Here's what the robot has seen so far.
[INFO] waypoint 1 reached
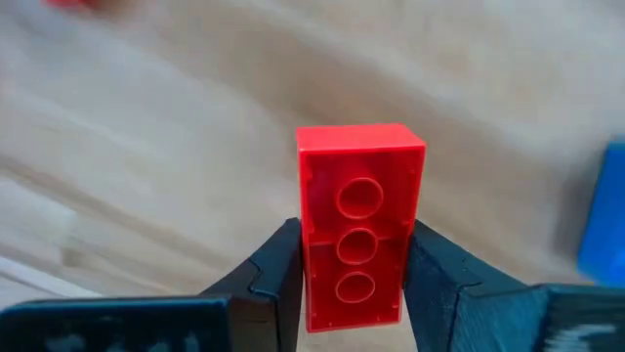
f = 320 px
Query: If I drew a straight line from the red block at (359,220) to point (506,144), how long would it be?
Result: ~4.1 inches
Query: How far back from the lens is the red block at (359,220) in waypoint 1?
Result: Roughly 3.4 inches.
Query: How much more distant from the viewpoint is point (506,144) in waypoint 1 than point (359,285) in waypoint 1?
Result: It's 2.1 inches farther away.
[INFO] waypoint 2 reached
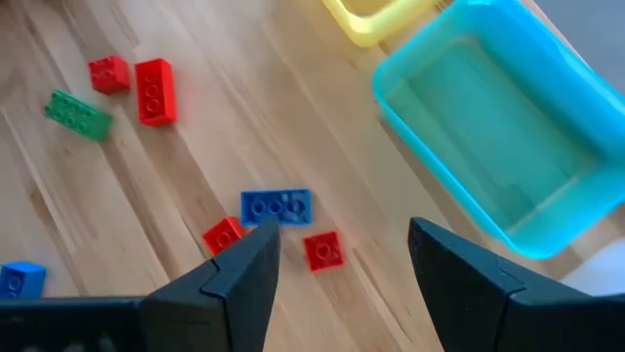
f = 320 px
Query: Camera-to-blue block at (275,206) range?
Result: Estimated at 12.0 inches.
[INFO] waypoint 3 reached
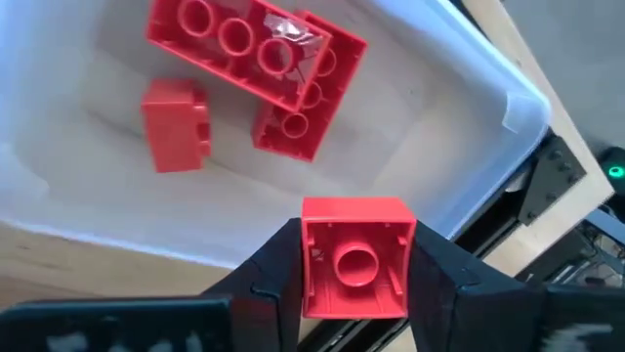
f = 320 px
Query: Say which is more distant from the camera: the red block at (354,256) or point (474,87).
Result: I'd go with point (474,87).
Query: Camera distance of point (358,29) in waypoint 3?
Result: Roughly 6.4 inches.
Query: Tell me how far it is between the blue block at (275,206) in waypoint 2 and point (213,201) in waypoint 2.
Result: Around 2.8 inches, point to point.
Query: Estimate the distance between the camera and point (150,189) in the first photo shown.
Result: 6.3 inches, roughly.
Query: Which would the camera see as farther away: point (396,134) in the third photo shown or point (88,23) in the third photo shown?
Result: I'd go with point (396,134) in the third photo shown.
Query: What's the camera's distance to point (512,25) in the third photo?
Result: 7.4 inches from the camera.
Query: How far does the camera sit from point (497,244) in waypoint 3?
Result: Looks like 10.7 inches.
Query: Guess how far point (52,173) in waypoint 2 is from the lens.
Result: I'd estimate 14.1 inches.
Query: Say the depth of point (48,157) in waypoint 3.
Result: Depth: 6.1 inches.
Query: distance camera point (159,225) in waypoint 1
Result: The depth is 6.5 inches.
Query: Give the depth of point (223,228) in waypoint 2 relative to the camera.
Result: Maybe 11.9 inches.
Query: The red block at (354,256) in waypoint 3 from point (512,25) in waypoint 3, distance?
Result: They're about 7.1 inches apart.
